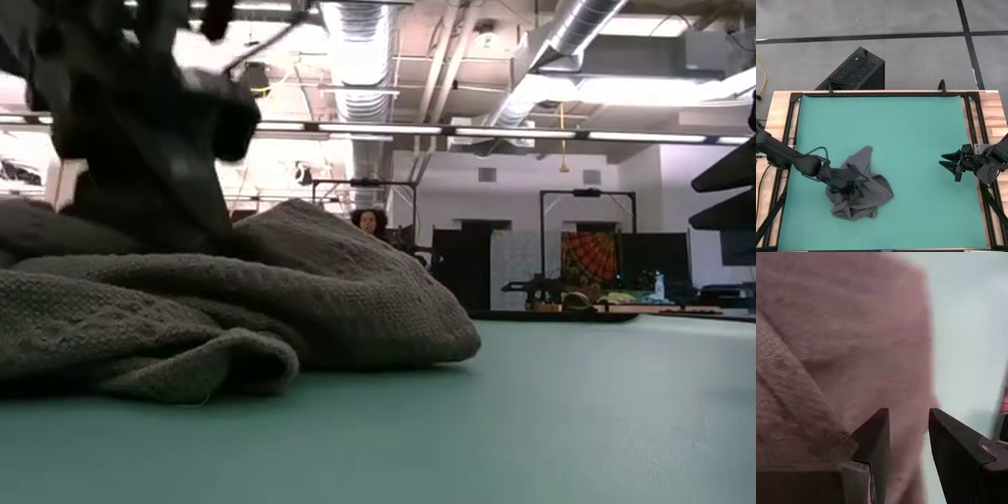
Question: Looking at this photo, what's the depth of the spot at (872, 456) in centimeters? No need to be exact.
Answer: 6 cm.

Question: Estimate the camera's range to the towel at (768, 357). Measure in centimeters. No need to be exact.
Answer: 11 cm.

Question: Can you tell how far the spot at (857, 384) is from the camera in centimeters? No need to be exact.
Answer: 15 cm.

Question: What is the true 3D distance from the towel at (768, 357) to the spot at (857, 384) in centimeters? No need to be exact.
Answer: 6 cm.

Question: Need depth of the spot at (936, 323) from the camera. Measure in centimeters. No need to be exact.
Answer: 24 cm.

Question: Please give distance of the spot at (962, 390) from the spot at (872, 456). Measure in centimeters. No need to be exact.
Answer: 22 cm.

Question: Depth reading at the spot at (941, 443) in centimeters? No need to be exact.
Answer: 9 cm.

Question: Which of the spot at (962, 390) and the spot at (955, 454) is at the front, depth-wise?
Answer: The spot at (955, 454).

